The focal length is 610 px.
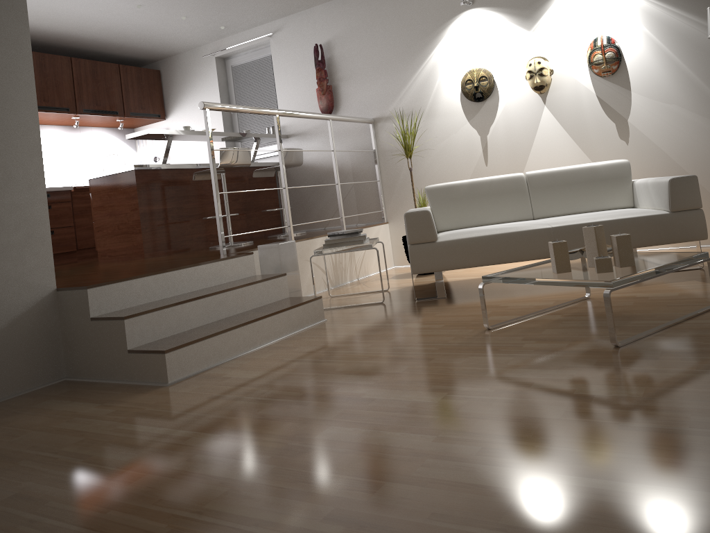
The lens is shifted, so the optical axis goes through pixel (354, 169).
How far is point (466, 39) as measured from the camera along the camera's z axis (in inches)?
219

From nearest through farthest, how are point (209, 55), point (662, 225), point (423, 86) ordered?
1. point (662, 225)
2. point (423, 86)
3. point (209, 55)

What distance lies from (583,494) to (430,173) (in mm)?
4545

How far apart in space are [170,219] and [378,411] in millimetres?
3812

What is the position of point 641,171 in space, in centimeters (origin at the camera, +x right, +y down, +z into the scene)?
(227, 1, 483)

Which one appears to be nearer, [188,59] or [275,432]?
[275,432]

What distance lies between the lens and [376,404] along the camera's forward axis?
2026mm

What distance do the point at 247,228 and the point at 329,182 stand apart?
0.97 meters

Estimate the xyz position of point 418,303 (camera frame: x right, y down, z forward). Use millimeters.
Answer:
(399, 844, 3819)

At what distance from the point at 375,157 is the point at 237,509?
4.75m

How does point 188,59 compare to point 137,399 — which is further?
point 188,59

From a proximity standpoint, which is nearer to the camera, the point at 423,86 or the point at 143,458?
the point at 143,458

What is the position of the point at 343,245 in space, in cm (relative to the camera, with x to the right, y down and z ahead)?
(-8, 52, 412)

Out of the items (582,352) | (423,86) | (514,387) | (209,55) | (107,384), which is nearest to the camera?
(514,387)

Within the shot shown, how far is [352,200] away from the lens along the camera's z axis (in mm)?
6246

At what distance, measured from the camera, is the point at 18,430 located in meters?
2.27

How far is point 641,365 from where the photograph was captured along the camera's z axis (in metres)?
2.07

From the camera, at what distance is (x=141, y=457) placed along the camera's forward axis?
6.01ft

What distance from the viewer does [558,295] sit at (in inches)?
137

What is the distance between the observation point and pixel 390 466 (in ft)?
5.08

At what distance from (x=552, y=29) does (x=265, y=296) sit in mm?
3330

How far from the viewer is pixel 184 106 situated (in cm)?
749

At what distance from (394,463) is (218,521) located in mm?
450
